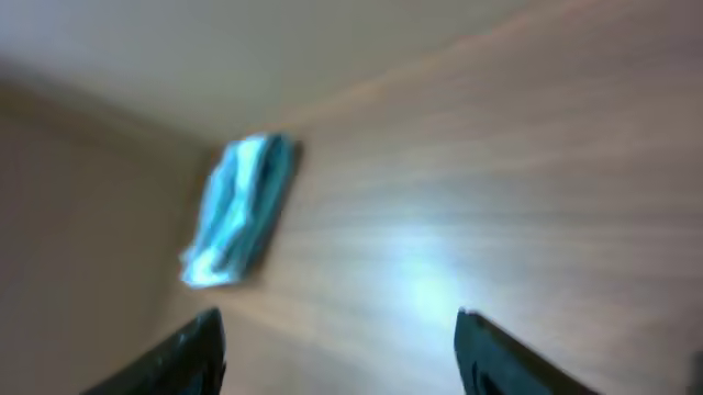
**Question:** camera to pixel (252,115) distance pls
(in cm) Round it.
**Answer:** Around 73 cm.

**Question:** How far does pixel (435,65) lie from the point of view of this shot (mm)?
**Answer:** Around 438 mm.

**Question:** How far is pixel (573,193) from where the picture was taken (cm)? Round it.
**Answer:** Around 28 cm.

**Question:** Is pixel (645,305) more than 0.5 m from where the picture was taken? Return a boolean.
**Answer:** False

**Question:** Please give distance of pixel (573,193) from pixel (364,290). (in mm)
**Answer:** Around 228 mm.

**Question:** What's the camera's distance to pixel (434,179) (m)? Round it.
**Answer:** Around 0.38 m.

